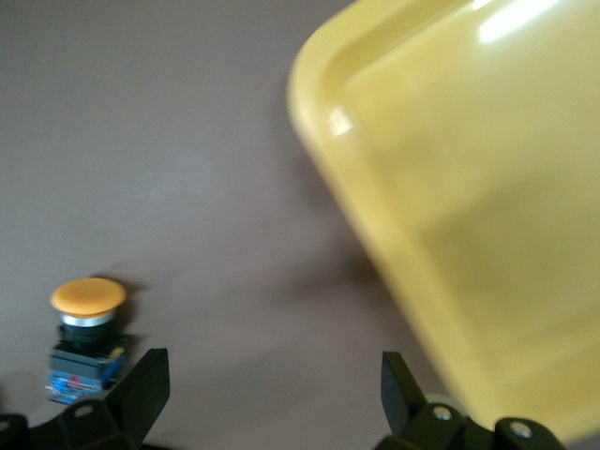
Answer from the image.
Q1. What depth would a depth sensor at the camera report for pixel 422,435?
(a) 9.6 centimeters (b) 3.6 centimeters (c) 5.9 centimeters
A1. a

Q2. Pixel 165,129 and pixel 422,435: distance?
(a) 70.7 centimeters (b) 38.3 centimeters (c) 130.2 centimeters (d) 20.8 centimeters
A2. d

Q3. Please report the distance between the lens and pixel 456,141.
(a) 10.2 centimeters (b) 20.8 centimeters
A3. b

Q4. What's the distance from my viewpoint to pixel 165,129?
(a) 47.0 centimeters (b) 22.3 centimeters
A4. b

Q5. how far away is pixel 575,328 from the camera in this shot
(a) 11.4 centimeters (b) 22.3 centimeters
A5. b

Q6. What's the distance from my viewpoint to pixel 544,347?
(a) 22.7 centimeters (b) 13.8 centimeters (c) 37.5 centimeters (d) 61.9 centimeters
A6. a

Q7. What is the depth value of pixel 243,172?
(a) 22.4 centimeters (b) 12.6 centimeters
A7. a

